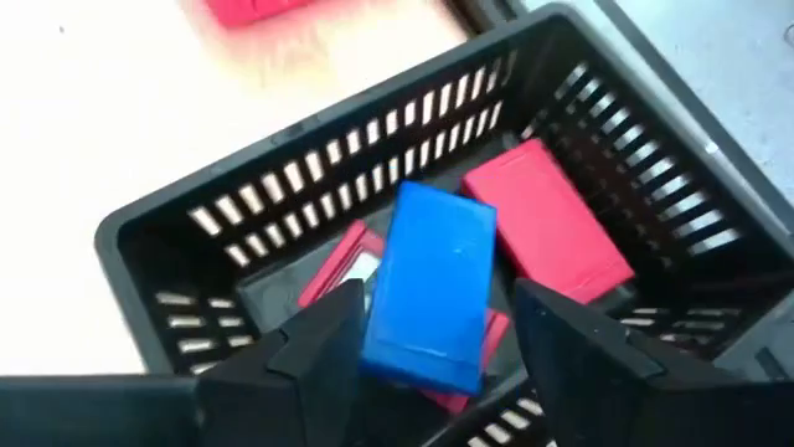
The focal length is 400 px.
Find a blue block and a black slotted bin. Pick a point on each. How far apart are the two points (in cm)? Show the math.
Blue block: pixel (428, 286), depth ≈ 11.0 cm
Black slotted bin: pixel (186, 236), depth ≈ 10.6 cm
Gap in the image plane ≈ 6.5 cm
Depth gap = 11.0 − 10.6 = 0.4 cm
Straight-line distance = √(gap in the image plane² + depth gap²) = √(6.5² + 0.4²) = 6.5 cm
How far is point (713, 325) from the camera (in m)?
0.10
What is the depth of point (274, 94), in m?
0.16
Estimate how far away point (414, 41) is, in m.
0.18
